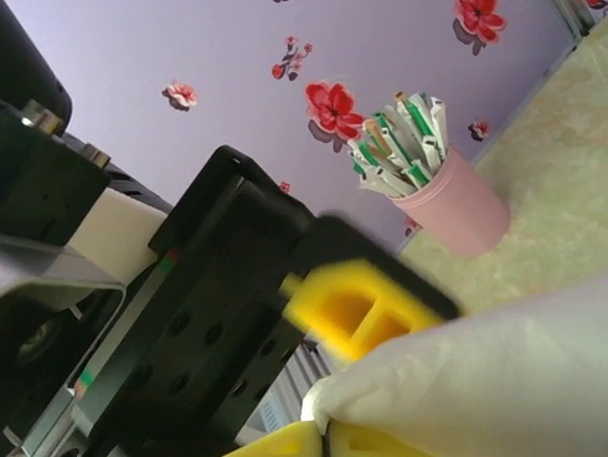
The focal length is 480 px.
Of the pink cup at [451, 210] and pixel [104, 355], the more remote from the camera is the pink cup at [451, 210].
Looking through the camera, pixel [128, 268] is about 12.7 cm away.
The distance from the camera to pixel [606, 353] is 7.7 cm.
